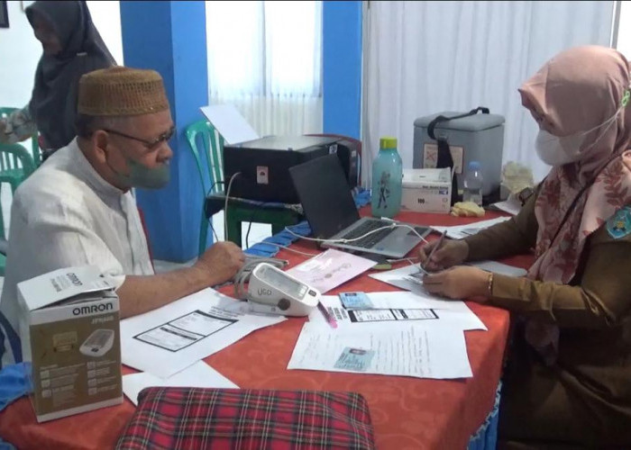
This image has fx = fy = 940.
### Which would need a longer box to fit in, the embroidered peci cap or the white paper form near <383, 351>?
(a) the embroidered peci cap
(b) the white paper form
b

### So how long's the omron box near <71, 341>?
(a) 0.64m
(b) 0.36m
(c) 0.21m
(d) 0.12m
c

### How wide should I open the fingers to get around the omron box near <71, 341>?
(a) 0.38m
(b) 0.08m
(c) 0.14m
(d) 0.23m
c

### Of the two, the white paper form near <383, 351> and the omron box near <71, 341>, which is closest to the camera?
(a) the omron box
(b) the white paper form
a

